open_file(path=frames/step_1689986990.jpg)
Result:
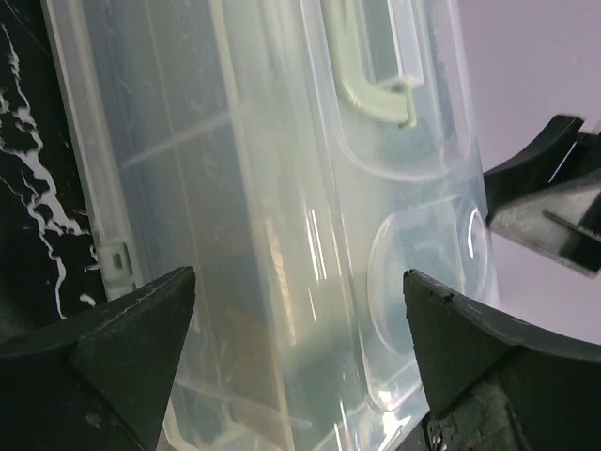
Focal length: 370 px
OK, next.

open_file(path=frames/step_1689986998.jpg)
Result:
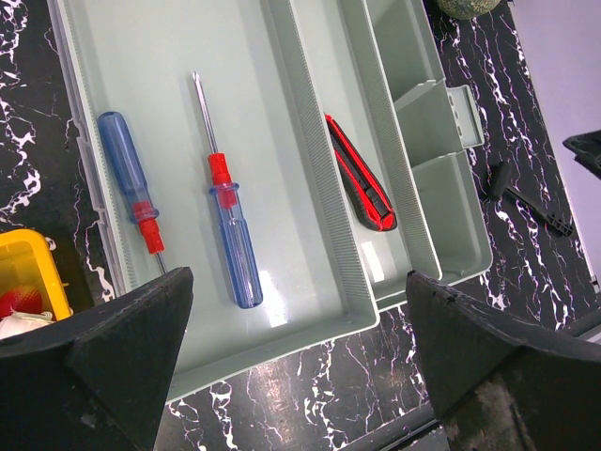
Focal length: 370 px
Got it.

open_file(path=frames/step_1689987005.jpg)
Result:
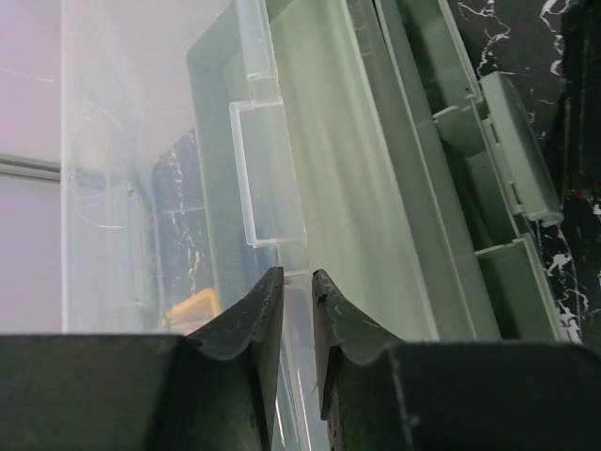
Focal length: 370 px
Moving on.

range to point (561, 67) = 12 in
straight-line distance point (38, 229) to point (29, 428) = 30 in
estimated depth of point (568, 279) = 12 in
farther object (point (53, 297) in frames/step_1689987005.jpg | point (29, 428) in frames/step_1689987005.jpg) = Point (53, 297) in frames/step_1689987005.jpg
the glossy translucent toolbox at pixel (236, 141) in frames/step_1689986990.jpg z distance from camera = 5 in
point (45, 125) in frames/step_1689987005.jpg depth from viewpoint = 23 in
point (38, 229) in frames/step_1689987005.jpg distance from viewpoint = 25 in
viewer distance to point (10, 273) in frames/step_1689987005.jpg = 23 in
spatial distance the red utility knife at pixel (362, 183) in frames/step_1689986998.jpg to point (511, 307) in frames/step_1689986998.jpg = 17 in
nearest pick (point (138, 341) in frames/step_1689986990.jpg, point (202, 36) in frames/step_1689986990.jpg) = Point (138, 341) in frames/step_1689986990.jpg
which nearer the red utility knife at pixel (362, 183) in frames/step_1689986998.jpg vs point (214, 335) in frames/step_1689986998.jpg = Point (214, 335) in frames/step_1689986998.jpg
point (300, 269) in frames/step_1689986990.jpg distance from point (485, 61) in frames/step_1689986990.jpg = 31 in
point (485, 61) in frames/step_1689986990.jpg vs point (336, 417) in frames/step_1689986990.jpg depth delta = 23 in
